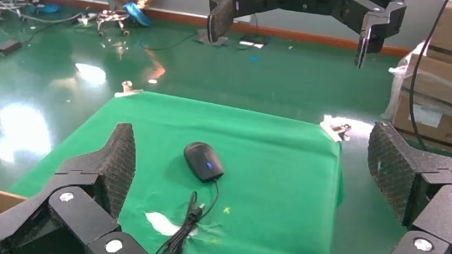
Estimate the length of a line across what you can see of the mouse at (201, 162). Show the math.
Real size ≈ 6.2 cm
Edge pixels: (190, 168), (216, 155)
Size in pixels = sqrt((216 - 190)^2 + (168 - 155)^2) = 29 px
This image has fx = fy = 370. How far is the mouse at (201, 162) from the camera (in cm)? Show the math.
Distance = focal length * real size / size in pixels = 370 * 6.2 / 29 = 79.1 cm
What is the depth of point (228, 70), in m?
2.59
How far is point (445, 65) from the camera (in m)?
1.66
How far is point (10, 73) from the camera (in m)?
2.44
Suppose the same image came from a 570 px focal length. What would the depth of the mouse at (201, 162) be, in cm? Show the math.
Distance = focal length * real size / size in pixels = 570 * 6.2 / 29 = 121.9 cm
